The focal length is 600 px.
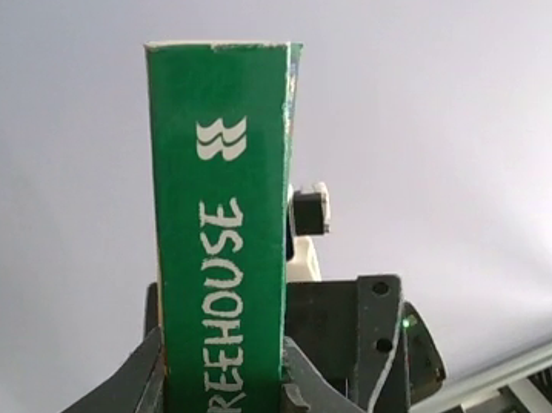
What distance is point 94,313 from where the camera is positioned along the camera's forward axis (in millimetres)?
727

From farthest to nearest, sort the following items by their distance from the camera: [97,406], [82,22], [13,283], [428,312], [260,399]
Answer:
[428,312] → [13,283] → [82,22] → [260,399] → [97,406]

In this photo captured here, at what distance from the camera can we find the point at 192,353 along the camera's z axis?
107 millimetres

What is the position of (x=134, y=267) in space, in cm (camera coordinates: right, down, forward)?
(-17.2, 7.5, 71.6)

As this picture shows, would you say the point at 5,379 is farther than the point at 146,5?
Yes

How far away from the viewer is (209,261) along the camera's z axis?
0.336 feet

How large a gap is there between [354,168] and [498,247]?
0.235 m

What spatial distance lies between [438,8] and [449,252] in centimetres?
29.8

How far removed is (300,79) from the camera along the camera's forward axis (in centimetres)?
66.9

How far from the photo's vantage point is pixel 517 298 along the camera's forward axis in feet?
2.740

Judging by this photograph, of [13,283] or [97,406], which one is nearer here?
[97,406]

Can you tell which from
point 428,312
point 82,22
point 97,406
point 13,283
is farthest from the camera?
point 428,312

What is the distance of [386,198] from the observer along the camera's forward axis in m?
0.742

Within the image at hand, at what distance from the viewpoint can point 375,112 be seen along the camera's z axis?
69.9 centimetres

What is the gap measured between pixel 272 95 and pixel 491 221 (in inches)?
29.07

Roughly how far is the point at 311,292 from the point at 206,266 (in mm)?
203

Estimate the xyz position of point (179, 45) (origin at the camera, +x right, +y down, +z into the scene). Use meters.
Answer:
(-0.015, -0.024, 0.092)

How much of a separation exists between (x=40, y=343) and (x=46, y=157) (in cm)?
24.5

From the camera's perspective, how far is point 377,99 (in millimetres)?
693

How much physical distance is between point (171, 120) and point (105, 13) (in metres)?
0.565

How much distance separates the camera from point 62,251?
27.14 inches

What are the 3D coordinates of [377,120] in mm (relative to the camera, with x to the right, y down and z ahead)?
(114, -96, 702)

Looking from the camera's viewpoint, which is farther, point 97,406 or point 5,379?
point 5,379
